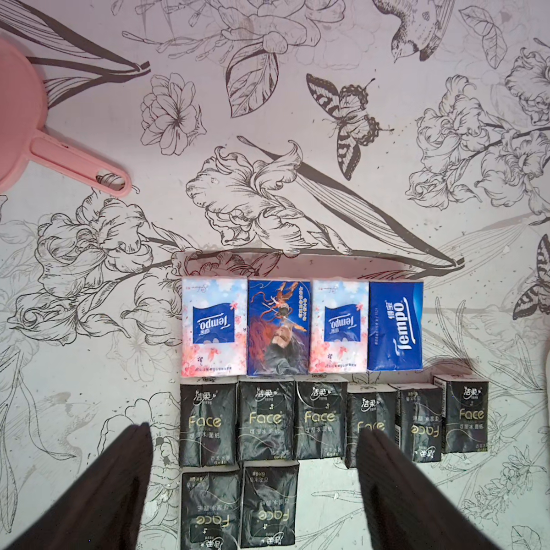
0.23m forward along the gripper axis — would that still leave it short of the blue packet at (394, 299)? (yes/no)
No

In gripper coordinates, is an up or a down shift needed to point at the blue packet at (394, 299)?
Down

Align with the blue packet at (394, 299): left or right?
right

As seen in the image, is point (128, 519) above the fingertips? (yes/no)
No

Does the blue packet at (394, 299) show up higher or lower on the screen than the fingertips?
Higher

